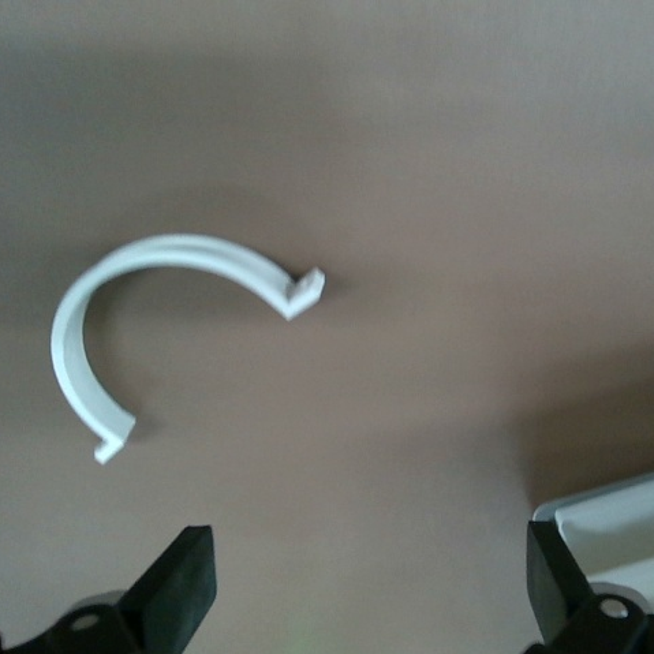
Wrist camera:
- jaw alignment to the white C-shaped clip near column 81, row 302: left: 18 cm; up: 7 cm
- fingertip approach offset of the white C-shaped clip near column 81, row 302: 15 cm
